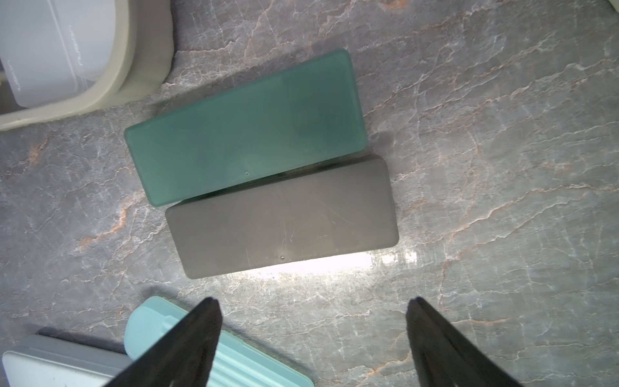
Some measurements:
With respect to the gripper, is the black case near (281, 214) located on the left or on the right? -> left
how far do I still have to push forward to be even with the black case
Answer in centimetres. Roughly is fine. Say it as you would aloud. -> nine centimetres
